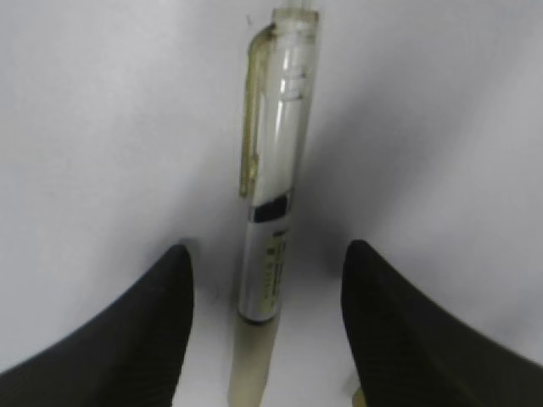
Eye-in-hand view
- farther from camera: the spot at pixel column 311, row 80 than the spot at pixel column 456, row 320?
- Yes
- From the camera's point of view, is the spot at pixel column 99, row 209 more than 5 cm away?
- Yes
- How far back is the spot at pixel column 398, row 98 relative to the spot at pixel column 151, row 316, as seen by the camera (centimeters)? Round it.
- The gap is 2 cm.
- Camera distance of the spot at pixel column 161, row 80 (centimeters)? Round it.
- Roughly 10 cm.
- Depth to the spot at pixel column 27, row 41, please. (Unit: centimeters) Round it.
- Roughly 10 cm.
